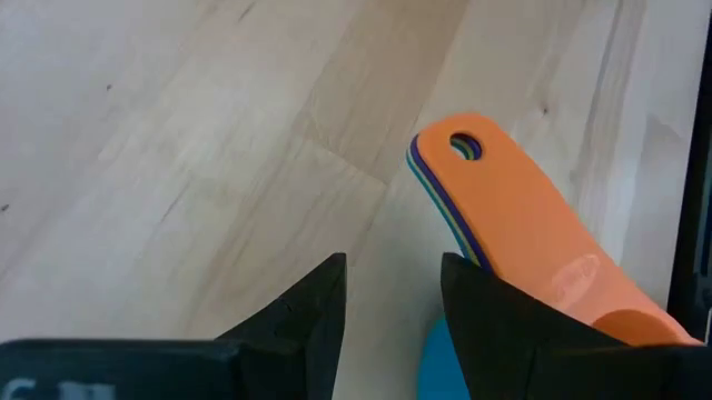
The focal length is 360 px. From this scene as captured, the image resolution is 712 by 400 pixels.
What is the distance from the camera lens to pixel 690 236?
22.3 cm

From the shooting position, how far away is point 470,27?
182 millimetres

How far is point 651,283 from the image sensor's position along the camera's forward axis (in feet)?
0.668

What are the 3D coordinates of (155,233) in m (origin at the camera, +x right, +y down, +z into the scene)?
(-0.066, 0.010, 0.115)

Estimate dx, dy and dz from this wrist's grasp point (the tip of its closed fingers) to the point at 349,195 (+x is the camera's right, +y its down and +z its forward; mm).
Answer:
(-14, -23, 33)

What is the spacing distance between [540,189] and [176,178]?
0.114 meters

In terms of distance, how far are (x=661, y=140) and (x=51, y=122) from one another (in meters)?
0.314

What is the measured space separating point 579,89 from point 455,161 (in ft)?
0.513

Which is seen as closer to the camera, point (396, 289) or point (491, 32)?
point (396, 289)

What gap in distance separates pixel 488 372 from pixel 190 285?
0.303ft

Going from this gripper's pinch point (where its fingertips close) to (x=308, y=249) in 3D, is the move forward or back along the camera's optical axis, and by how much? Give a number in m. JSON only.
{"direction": "forward", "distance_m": 0.024}

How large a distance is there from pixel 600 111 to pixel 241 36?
0.662 ft

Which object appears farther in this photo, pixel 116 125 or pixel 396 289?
pixel 396 289

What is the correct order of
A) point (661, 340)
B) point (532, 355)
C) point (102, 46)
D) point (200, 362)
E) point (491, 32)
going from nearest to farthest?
1. point (200, 362)
2. point (532, 355)
3. point (661, 340)
4. point (102, 46)
5. point (491, 32)

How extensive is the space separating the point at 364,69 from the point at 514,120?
0.084 metres

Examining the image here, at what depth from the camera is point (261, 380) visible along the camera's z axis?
41 mm

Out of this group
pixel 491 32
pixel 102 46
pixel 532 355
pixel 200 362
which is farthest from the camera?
pixel 491 32

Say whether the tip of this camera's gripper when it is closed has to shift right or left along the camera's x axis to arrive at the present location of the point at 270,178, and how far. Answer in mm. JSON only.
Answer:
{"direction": "left", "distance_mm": 42}

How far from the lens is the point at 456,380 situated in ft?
0.429

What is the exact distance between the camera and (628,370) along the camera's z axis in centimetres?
4.1

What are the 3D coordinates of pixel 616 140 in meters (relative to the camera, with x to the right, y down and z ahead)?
(0.154, -0.038, 0.212)

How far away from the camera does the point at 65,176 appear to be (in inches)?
4.27

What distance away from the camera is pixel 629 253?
201 millimetres

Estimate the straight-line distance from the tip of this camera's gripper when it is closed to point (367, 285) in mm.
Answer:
33

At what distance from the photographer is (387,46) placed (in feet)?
0.529

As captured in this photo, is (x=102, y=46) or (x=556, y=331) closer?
(x=556, y=331)

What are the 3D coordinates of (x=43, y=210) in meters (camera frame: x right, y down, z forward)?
(-0.093, 0.002, 0.105)
